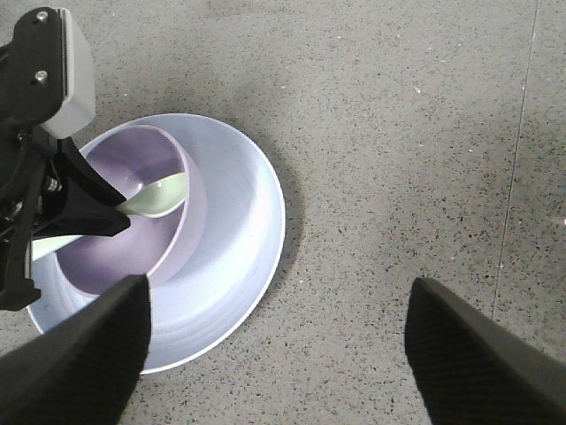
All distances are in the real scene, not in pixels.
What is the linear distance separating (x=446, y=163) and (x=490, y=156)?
0.037 m

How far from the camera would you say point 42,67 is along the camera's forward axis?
8.32 inches

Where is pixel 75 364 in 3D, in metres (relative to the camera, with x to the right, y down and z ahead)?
(-0.036, 0.028, 0.076)

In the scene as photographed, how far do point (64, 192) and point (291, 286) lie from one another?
0.179 metres

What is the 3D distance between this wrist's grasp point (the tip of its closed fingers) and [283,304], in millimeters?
231

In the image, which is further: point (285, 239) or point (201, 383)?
point (285, 239)

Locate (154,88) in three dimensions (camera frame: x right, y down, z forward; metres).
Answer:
(-0.139, -0.119, 0.471)

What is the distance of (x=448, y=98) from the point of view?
0.410 meters

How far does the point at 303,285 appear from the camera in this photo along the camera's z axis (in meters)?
0.350

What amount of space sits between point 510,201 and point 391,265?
0.364 feet

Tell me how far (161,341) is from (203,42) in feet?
1.063

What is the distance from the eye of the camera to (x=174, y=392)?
32.9 cm

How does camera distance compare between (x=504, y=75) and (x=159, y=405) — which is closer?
(x=159, y=405)

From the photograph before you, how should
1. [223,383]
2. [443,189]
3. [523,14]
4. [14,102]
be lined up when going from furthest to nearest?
[523,14] > [443,189] > [223,383] > [14,102]

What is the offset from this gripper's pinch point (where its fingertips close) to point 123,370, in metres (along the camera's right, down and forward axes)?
(-0.036, 0.008, -0.023)

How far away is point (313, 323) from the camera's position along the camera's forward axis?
1.101 feet

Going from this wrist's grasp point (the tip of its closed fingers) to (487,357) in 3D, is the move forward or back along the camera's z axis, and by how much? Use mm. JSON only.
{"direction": "back", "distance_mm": 41}

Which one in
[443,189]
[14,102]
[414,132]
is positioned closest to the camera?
[14,102]

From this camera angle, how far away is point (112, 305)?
0.315 ft

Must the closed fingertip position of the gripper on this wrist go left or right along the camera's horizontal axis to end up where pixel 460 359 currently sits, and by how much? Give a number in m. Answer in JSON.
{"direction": "right", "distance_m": 0.036}

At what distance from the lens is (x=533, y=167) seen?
36.7 cm

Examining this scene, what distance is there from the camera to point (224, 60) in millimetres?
474

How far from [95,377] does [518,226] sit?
34.3 centimetres

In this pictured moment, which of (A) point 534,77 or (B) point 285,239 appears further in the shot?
(A) point 534,77

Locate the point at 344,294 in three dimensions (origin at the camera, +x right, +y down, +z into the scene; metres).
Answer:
(0.047, 0.075, 0.342)

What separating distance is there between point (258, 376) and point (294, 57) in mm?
314

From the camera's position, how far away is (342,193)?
1.253ft
